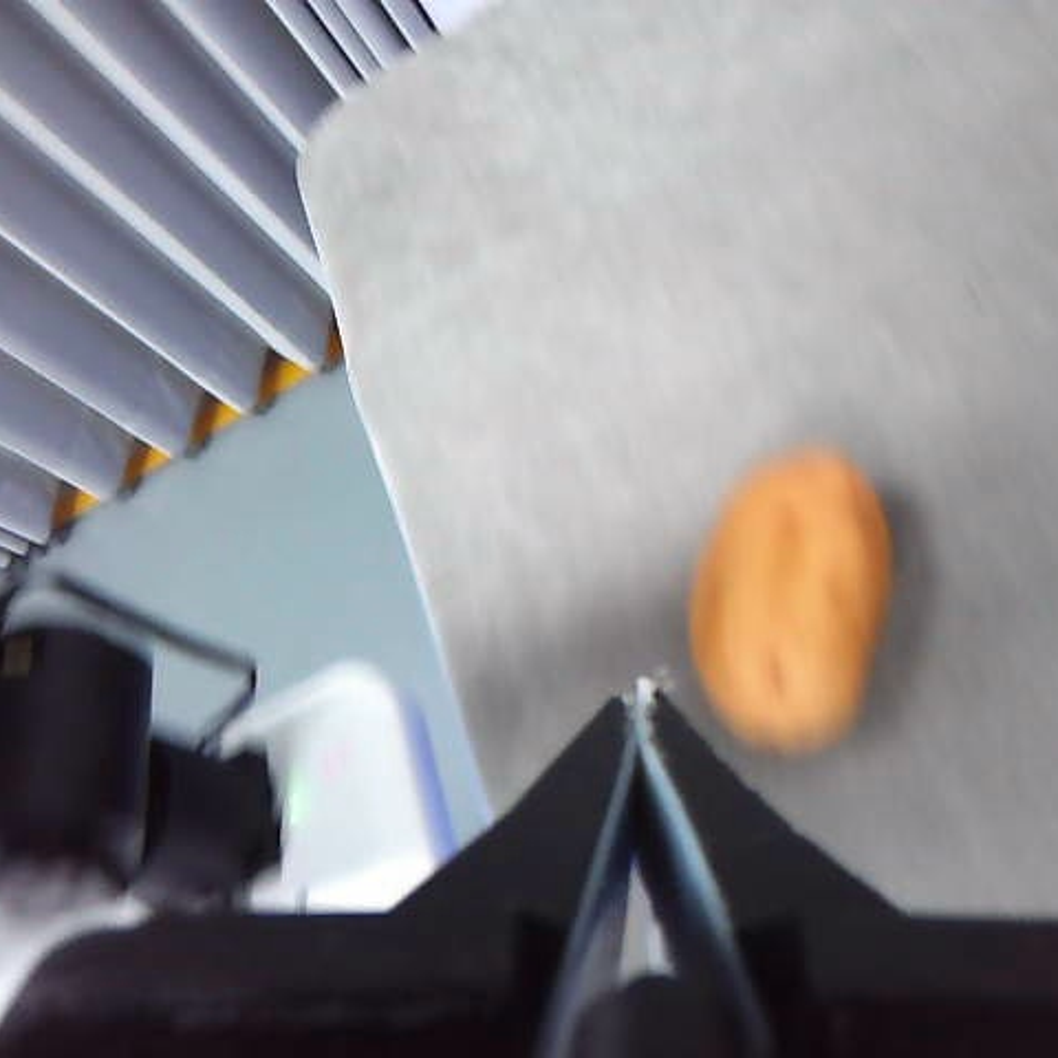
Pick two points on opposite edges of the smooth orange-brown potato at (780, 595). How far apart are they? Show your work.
Actual span ≈ 6.2 cm
Opposite edges: (696, 577), (885, 619)
Span in pixels = √((885 − 696)² + (619 − 577)²) = 194 px
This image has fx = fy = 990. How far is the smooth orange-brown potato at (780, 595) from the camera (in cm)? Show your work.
Distance from the camera = focal length × actual span ÷ span in pixels = 990 × 6.2 ÷ 194 = 31.6 cm
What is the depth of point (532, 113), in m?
0.53
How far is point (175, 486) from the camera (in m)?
1.67
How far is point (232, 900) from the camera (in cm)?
35.9
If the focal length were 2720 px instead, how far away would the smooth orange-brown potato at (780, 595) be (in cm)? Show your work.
Distance from the camera = focal length × actual span ÷ span in pixels = 2720 × 6.2 ÷ 194 = 86.9 cm
